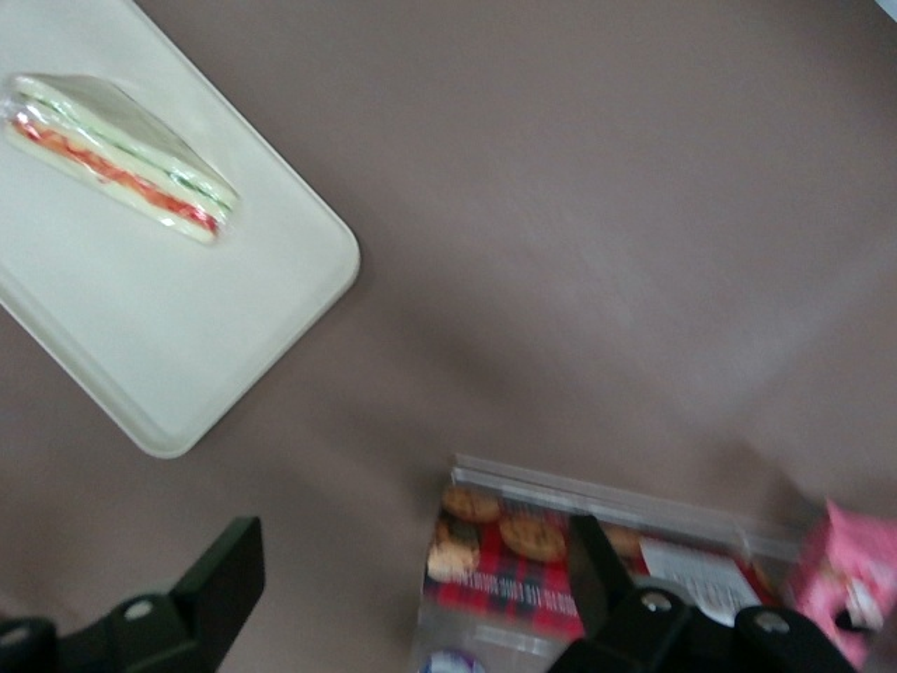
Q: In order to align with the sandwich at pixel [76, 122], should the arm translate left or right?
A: Left
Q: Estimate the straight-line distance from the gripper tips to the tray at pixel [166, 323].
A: 39.1 cm
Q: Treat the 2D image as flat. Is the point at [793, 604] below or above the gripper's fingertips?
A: Below
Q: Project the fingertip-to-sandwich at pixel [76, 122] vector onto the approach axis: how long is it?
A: 22.6 cm
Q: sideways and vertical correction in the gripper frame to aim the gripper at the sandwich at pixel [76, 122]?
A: 24.5 cm to the left, then 17.0 cm up
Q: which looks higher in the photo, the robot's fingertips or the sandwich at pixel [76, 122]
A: The sandwich at pixel [76, 122]
